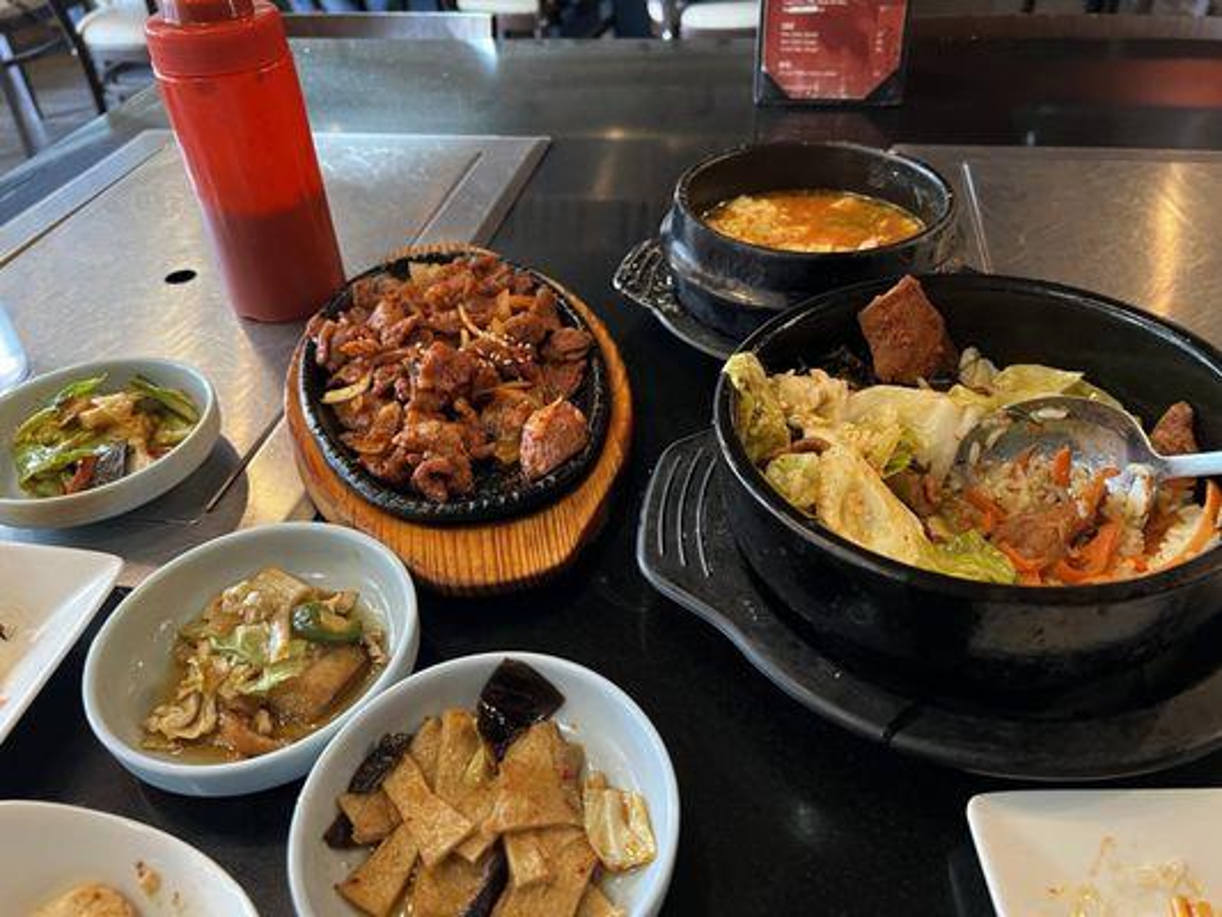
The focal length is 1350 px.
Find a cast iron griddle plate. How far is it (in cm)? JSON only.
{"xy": [487, 475], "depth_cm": 54.8}
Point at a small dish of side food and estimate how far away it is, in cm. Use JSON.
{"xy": [248, 656], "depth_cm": 47.0}
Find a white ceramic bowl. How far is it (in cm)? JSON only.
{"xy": [186, 597], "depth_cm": 49.1}
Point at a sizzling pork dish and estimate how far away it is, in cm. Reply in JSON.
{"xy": [455, 377], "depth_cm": 57.7}
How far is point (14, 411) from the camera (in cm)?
57.5
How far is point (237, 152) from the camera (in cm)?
61.6
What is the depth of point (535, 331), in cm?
60.2
